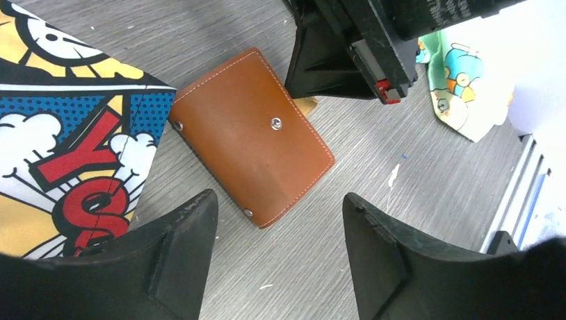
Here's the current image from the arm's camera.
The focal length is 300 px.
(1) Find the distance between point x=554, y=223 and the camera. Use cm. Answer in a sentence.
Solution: The camera is 46.5 cm from point x=554, y=223.
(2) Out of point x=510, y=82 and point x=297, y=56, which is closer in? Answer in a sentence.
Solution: Point x=297, y=56 is nearer the lens.
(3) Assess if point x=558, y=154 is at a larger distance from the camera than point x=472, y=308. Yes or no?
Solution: Yes
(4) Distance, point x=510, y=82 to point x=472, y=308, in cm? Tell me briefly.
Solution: Approximately 52.1 cm.
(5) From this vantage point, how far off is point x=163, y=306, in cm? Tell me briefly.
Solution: Roughly 7.7 cm from the viewpoint.
